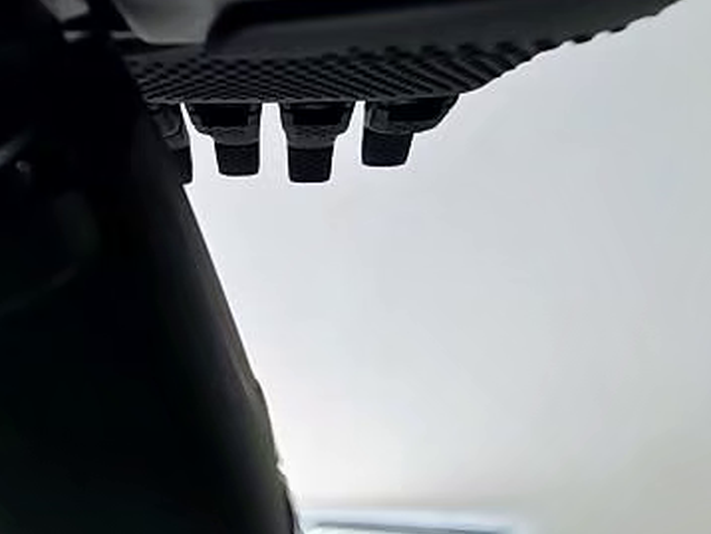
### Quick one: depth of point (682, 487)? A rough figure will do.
Maybe 67 centimeters.

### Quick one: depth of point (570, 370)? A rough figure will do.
Maybe 66 centimeters.

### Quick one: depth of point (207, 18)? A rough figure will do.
Maybe 6 centimeters.

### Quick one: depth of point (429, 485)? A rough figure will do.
Maybe 72 centimeters.

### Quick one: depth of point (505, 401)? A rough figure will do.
Maybe 68 centimeters.

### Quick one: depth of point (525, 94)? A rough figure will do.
Maybe 62 centimeters.

